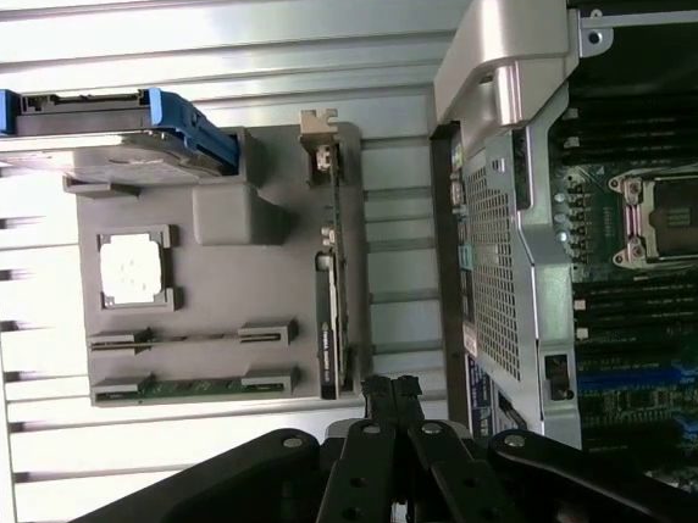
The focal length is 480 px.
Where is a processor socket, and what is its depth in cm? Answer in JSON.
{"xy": [681, 210], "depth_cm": 35.2}
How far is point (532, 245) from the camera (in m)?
0.211
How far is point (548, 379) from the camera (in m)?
0.206
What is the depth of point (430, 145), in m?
0.356
